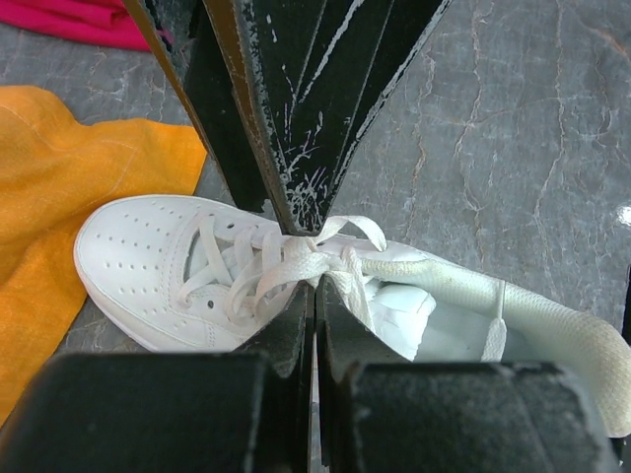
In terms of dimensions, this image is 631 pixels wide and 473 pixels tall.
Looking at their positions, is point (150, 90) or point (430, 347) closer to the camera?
point (430, 347)

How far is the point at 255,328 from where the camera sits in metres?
0.175

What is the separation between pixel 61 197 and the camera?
0.678 ft

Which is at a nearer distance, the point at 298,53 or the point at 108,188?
the point at 298,53

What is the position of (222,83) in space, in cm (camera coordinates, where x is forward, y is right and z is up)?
(11.5, -2.9, 4.6)

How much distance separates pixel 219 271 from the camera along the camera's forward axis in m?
0.184

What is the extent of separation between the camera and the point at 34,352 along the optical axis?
22.8 centimetres

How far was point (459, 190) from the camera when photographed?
285 millimetres

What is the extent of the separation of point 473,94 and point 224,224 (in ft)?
0.760

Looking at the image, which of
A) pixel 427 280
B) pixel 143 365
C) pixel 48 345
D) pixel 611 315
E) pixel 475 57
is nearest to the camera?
pixel 143 365

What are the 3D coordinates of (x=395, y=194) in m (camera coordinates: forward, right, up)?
(0.282, 0.054, 0.031)

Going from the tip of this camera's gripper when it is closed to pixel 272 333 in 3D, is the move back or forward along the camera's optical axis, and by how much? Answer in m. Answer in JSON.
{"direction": "back", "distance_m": 0.057}

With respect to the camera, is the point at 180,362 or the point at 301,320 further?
the point at 301,320

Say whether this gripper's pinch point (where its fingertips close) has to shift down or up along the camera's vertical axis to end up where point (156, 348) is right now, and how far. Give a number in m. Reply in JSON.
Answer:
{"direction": "down", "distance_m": 0.044}

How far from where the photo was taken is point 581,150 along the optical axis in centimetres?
29.8

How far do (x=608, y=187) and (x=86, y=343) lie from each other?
38.6 cm

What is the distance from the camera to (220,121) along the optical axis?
11.8cm

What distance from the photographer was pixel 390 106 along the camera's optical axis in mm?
301

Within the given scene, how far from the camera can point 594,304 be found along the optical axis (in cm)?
26.7

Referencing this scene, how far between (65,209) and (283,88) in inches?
7.15

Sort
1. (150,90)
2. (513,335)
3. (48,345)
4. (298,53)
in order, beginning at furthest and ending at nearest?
(150,90)
(48,345)
(513,335)
(298,53)

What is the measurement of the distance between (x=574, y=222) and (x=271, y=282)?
10.05 inches

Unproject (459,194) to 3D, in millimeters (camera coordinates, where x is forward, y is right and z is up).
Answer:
(284, 102, 32)

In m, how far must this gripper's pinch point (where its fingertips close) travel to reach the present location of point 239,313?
0.046

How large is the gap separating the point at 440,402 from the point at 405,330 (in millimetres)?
124

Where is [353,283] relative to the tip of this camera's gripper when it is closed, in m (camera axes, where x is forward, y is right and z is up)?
(0.003, 0.014, 0.001)
